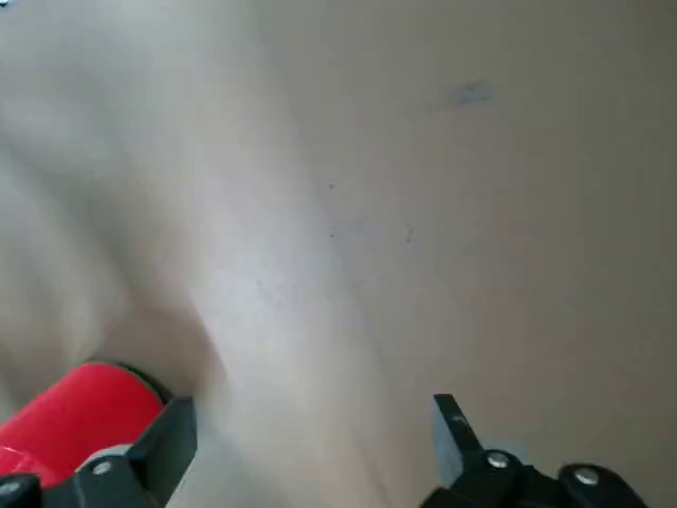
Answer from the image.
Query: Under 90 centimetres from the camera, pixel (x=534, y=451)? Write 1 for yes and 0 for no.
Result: 1
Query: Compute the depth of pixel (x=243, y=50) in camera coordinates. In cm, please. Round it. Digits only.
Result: 42
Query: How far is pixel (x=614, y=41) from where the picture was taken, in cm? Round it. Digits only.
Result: 35
